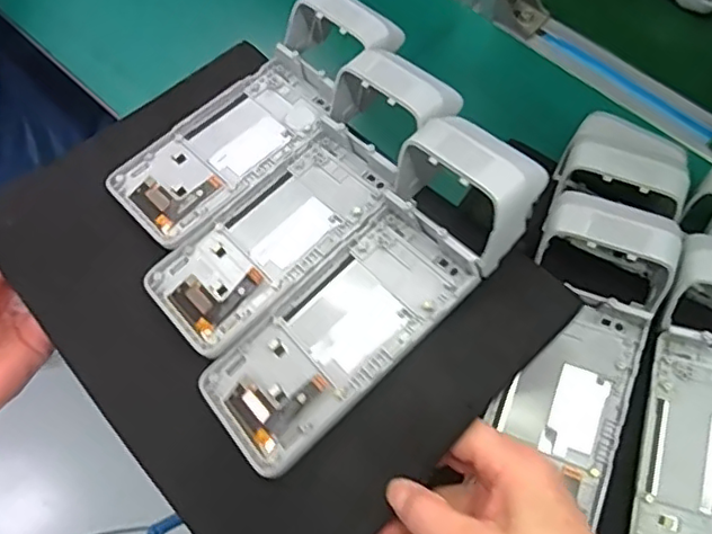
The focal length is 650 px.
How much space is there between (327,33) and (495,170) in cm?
22.7

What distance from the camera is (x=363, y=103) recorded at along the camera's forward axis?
46.1cm

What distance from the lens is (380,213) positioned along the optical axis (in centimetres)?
41.0

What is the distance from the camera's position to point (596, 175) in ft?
1.44

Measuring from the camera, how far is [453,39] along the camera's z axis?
0.59 metres

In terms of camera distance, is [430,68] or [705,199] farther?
[430,68]

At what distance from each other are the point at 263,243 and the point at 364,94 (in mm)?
132

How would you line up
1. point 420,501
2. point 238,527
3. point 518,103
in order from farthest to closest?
point 518,103 > point 238,527 > point 420,501

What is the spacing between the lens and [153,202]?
44.5cm

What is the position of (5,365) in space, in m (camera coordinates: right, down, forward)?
(-0.244, 0.068, 0.455)

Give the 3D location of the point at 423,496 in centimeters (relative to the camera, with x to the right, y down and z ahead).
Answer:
(3.4, 11.5, 32.9)

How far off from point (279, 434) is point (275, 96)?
0.818ft

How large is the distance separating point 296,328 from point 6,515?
983mm

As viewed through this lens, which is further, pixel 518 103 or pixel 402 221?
pixel 518 103

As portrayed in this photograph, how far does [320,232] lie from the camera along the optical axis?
413 mm

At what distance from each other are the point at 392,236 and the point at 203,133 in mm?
172

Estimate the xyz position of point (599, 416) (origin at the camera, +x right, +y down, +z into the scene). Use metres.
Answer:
(0.154, 0.094, 0.412)

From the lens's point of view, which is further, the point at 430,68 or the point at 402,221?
the point at 430,68

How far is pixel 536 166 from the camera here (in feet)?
1.16

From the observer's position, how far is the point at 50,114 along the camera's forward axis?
830 mm

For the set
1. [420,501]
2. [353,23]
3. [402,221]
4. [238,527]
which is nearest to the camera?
[420,501]

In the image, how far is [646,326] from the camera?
0.42 m

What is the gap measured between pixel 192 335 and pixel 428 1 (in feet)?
1.25
